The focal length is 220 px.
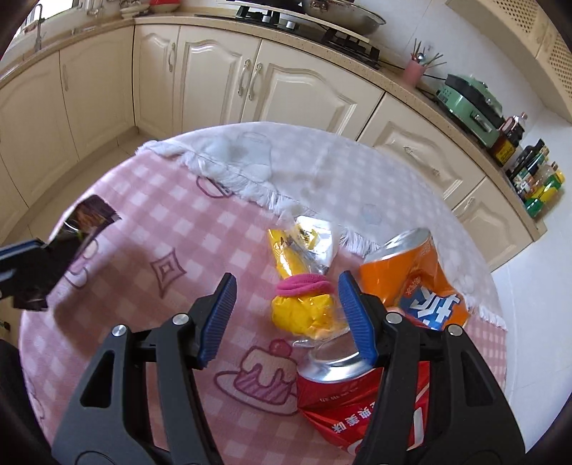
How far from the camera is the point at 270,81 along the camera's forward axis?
0.612 meters

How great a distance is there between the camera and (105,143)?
92.5 cm

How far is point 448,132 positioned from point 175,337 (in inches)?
27.25

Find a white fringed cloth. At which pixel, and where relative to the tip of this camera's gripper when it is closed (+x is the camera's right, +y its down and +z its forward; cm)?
(286,168), offset (-0.3, -8.9, 8.8)

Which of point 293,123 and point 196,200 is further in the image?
point 293,123

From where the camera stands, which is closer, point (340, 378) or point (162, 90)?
point (340, 378)

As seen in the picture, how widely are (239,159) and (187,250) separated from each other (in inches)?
4.15

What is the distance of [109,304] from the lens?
9.8 centimetres

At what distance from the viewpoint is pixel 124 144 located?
107.1cm

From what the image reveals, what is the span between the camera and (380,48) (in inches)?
29.39

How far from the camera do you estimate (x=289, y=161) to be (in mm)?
226

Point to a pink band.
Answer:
[304, 285]

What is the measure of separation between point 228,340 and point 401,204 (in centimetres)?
24.1

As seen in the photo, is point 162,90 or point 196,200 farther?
point 162,90

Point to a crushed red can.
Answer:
[343, 401]

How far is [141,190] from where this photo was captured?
0.501ft

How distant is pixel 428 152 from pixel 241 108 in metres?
0.654

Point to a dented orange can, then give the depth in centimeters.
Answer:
(415, 283), 14.5 centimeters

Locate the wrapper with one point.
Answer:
(77, 229)

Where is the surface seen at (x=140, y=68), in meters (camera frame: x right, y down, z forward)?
(-0.780, -0.805, 0.756)

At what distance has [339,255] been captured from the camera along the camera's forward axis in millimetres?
177

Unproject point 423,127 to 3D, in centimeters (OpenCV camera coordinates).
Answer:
(38.3, -26.2, 49.9)
